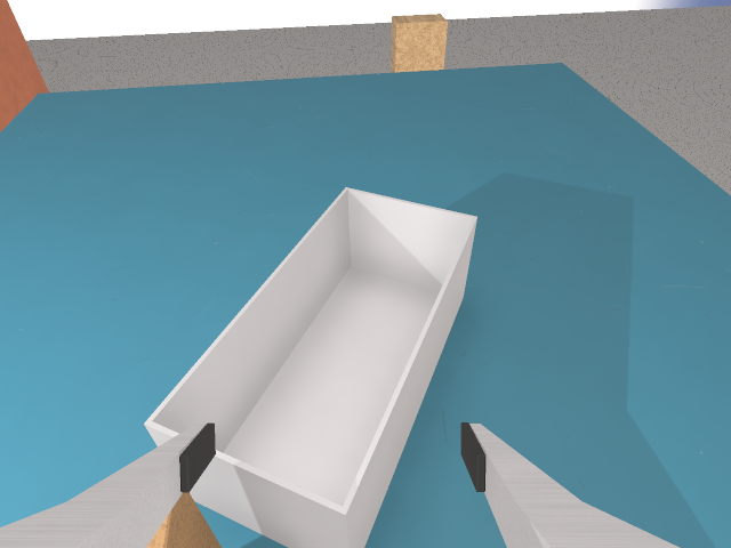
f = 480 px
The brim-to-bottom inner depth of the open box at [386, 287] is 3.2in.
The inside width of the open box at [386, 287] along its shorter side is 4.1in.
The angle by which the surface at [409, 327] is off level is 0 degrees.
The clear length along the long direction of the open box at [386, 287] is 8.9in.
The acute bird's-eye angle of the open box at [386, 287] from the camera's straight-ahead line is 24 degrees.
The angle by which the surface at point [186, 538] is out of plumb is 0 degrees.
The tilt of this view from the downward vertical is 48 degrees.
